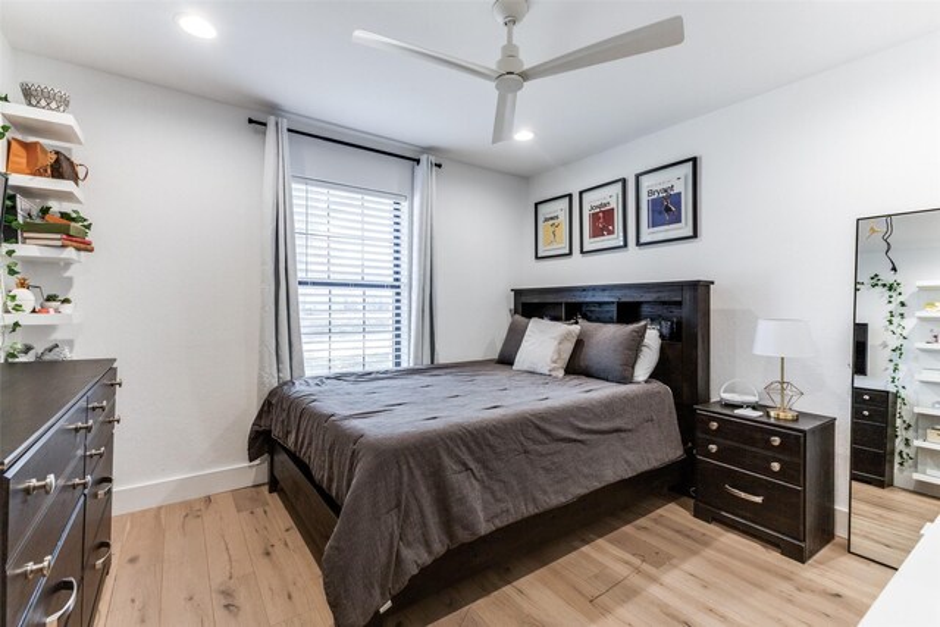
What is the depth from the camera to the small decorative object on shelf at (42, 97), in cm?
211.9
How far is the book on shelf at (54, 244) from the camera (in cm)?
211.5
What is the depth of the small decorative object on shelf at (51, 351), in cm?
226.8
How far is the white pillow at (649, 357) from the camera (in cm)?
286.5
